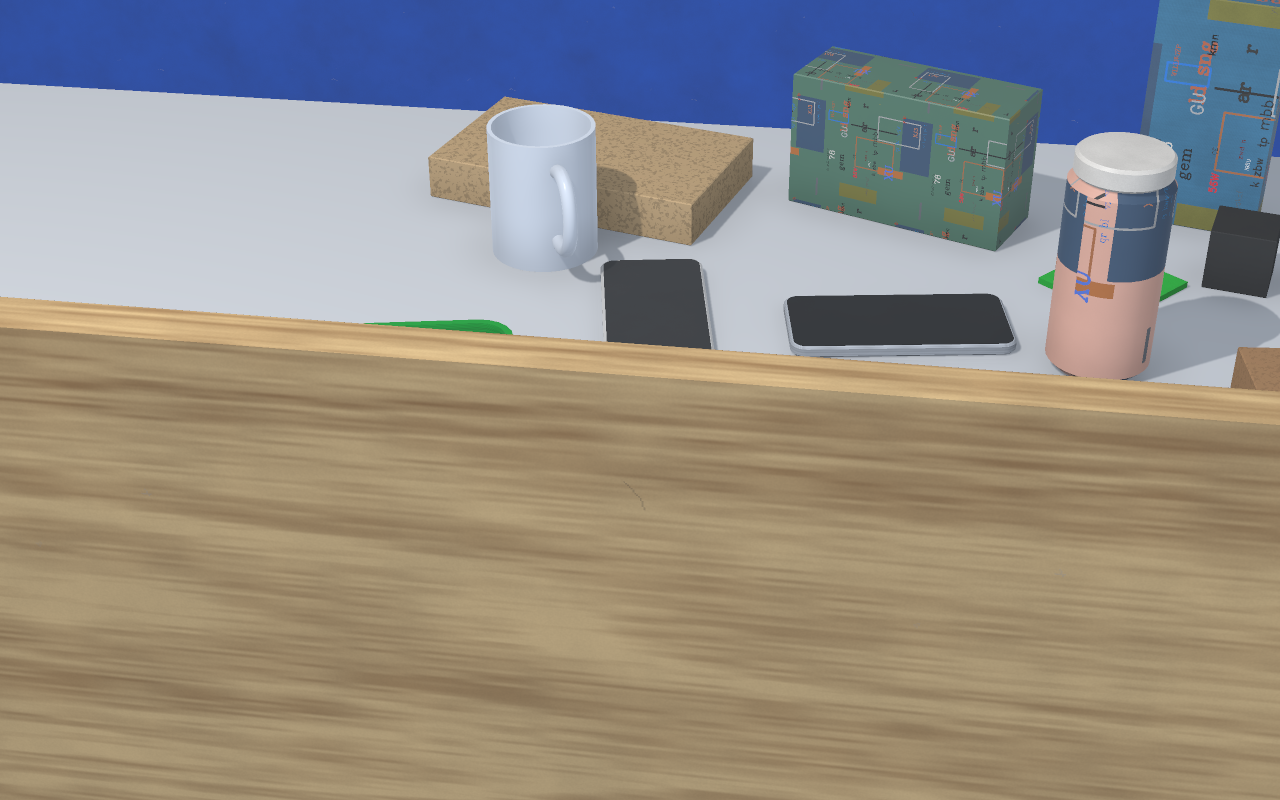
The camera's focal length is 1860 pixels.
Q1. Checking: how far is the box at <913, 146> from my camera right now (m)?
A1. Approx. 1.33 m.

Q2. Depth-wise, pixel <1137, 75> or the phone at <655, 303>: which comes first?
A2. The phone at <655, 303>.

Q3. please estimate depth for the block at <1242, 251>
Measure in m.
A3. Approx. 1.26 m.

Q4. Assess if pixel <381, 476> is at a larger distance from the camera than the jar at <1111, 255>.
A4. No.

Q5. Say the depth of pixel <1277, 161>. Measure in m.
A5. Approx. 1.47 m.

Q6. distance from the phone at <655, 303> to the box at <913, 146> (m)?
A6. Approx. 0.23 m.

Q7. Say the depth of pixel <1277, 147>. Measure in m.
A7. Approx. 1.63 m.

Q8. More than 2 m between the camera and pixel <234, 770>?
A8. No.

